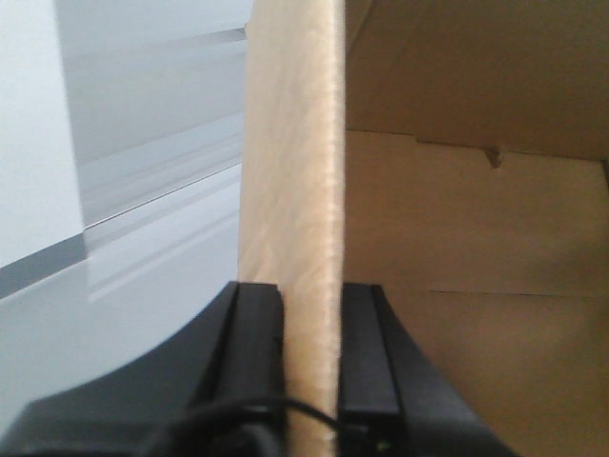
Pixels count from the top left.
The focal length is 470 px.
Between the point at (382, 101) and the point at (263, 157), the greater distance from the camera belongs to the point at (382, 101).
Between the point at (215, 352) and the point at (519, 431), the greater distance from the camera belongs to the point at (519, 431).
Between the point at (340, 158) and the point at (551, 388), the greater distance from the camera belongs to the point at (551, 388).
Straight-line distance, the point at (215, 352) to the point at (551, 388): 36.4 cm.
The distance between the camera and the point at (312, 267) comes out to 9.6 cm.
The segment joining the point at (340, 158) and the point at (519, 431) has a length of 33.4 cm.
